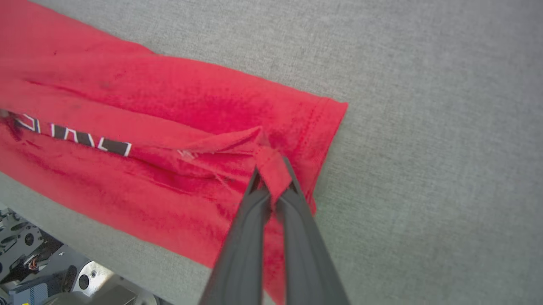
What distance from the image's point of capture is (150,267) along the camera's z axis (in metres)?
0.164

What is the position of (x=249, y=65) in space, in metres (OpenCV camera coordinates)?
(-0.016, -0.063, 0.152)

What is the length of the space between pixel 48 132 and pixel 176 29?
142mm

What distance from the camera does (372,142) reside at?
139 millimetres

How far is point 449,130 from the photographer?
0.445ft

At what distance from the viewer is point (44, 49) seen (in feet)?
0.564

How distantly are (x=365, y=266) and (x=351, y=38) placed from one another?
159mm

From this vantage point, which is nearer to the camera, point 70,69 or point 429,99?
point 429,99

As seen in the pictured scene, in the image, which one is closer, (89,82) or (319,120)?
(319,120)

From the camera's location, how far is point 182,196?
152 mm

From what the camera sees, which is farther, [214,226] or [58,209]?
[58,209]

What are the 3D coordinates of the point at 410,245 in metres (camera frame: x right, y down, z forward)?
(0.092, 0.063, 0.133)

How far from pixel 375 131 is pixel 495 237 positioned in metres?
0.104

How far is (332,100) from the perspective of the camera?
0.456ft

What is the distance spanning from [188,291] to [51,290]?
48.5cm

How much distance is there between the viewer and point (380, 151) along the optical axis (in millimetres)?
138

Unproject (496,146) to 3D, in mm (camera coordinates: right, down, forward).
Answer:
(151, -3, 132)

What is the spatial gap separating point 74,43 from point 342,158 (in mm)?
237

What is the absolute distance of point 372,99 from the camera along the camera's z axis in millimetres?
142

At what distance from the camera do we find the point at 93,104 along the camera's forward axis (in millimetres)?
164
